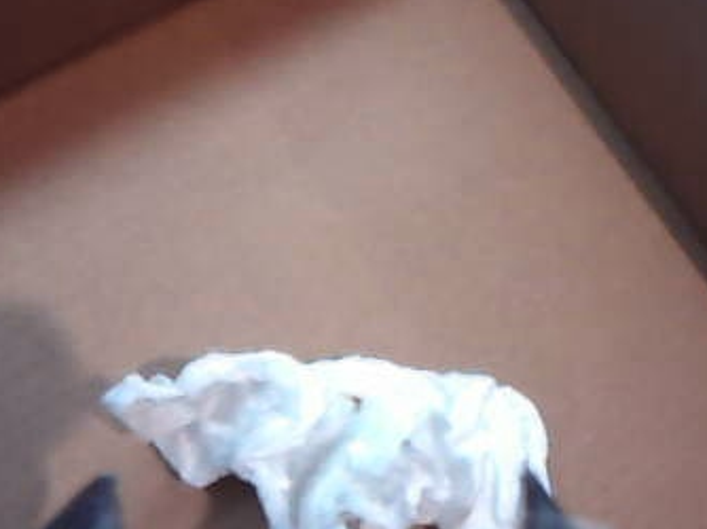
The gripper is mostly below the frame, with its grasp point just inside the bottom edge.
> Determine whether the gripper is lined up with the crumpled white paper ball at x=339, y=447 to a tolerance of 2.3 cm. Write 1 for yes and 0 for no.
0
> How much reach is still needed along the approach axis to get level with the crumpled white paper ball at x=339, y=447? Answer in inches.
About 1.8 in
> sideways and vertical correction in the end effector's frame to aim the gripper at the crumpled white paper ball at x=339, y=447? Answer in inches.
0.1 in to the left / 1.6 in down
